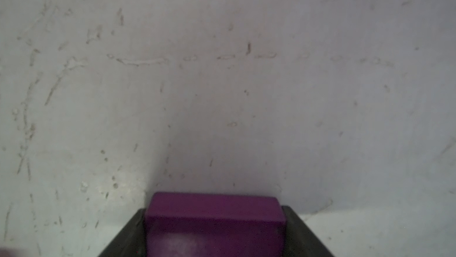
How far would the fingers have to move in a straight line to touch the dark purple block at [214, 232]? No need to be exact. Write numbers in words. one centimetre
